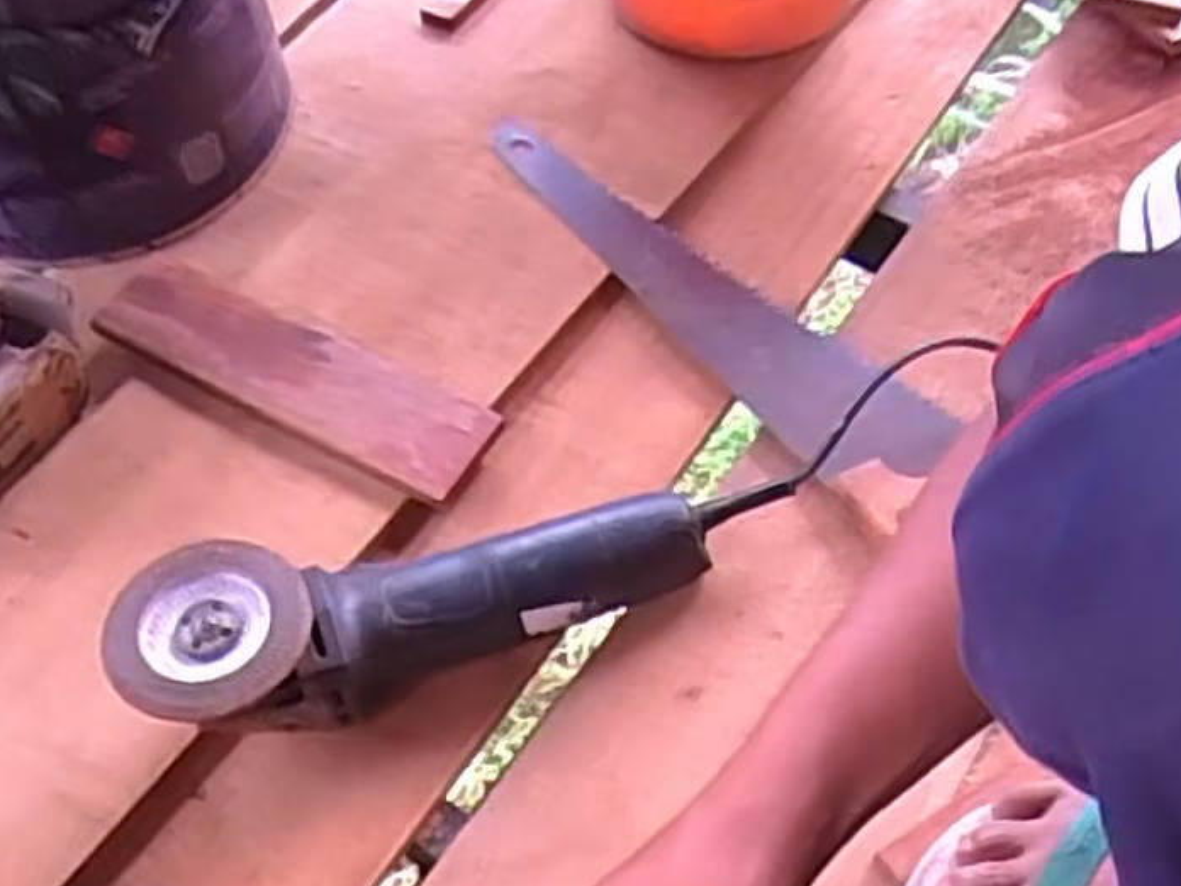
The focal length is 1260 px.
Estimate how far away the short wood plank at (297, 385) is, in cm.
73.8
